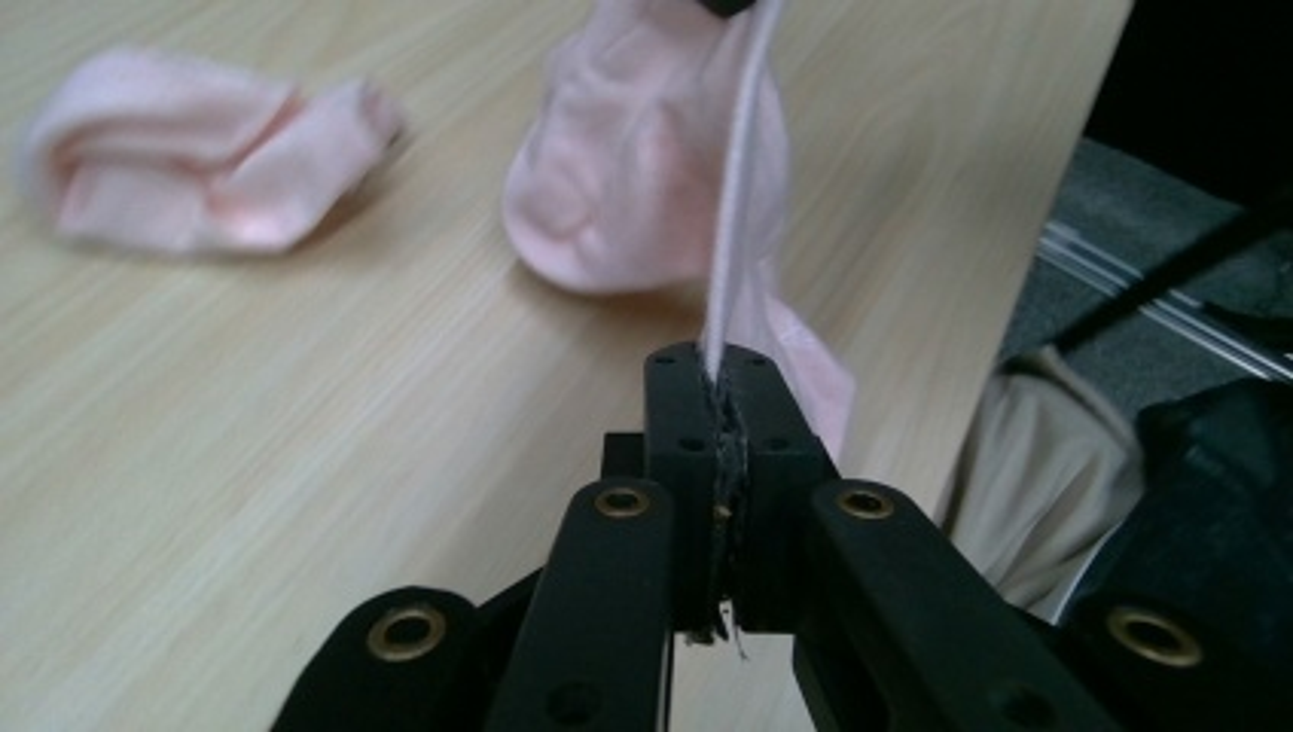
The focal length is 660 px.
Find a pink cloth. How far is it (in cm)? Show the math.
Position in the image: (181, 160)
Opposite edges: (193, 251), (221, 67)
Size in the image = √((221 − 193)² + (251 − 67)²) = 186 px
True size ≈ 5.0 cm
Distance from the camera = focal length × true size ÷ size in the image = 660 × 5.0 ÷ 186 = 17.7 cm
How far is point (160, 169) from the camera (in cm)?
17.3
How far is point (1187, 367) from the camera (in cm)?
102.3
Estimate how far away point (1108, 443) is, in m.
0.240
